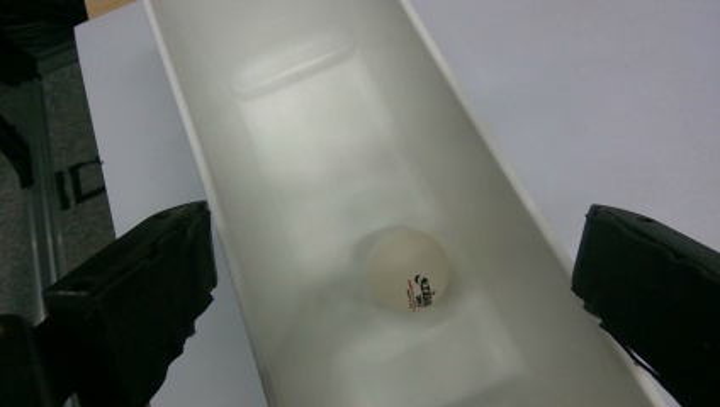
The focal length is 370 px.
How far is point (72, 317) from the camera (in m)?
0.054
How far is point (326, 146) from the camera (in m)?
0.228
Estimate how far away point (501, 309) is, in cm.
18.8
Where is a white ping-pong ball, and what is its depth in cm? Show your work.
Position in the image: (410, 268)
Edge pixels: (410, 229), (410, 311)
Span in pixels = 311 − 229 = 82 px
Physical span ≈ 3.8 cm
Distance from the camera = focal length × physical span ÷ span in pixels = 370 × 3.8 ÷ 82 = 17.1 cm
